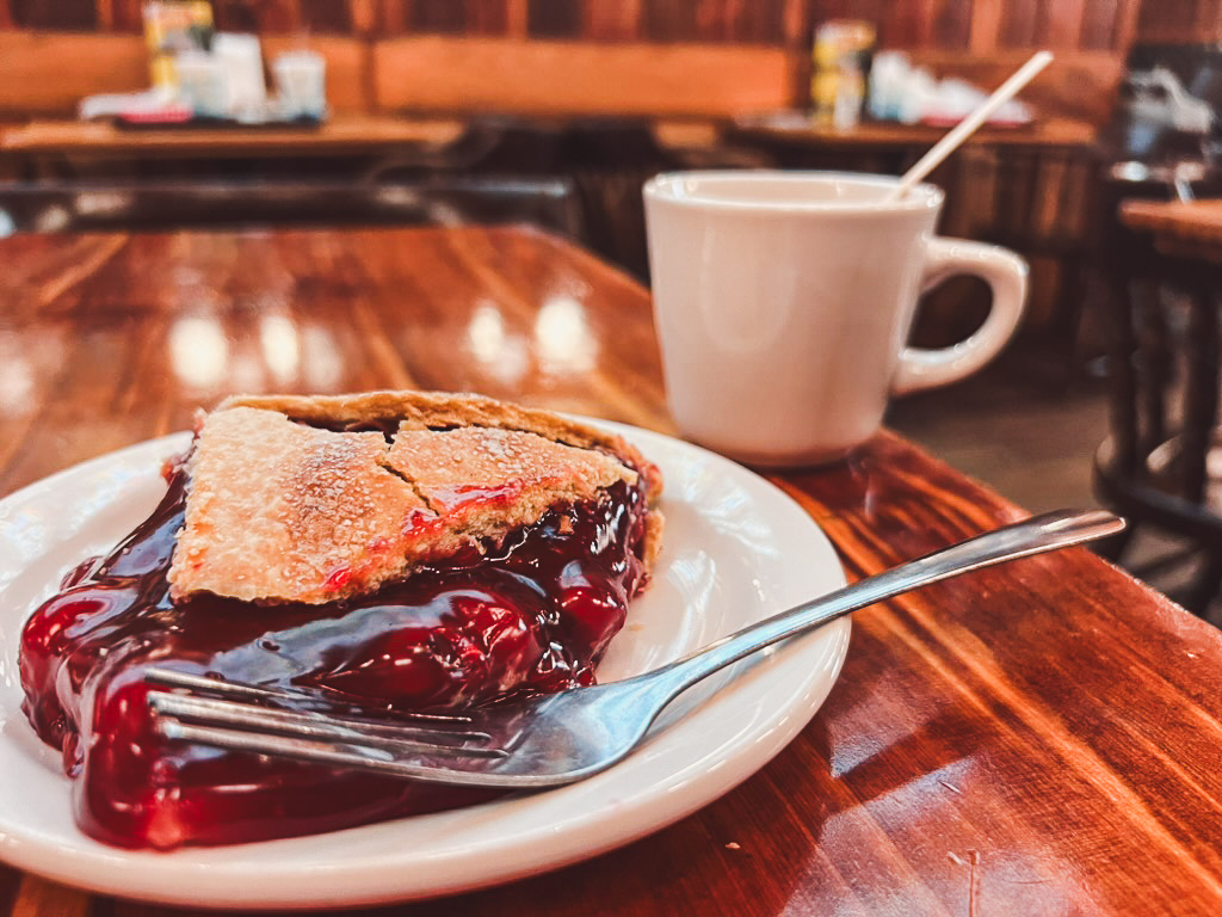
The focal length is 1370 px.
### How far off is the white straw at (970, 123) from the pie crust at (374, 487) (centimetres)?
roughly 20.1 cm

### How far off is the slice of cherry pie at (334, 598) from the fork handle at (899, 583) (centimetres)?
roughly 11.2 cm

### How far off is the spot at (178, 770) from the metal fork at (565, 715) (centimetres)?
roughly 6.5 cm

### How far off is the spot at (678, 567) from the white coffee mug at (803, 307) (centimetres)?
roughly 8.9 cm

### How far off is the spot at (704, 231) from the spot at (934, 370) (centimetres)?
roughly 8.4 cm

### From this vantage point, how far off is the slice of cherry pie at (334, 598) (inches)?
roughly 9.6 in

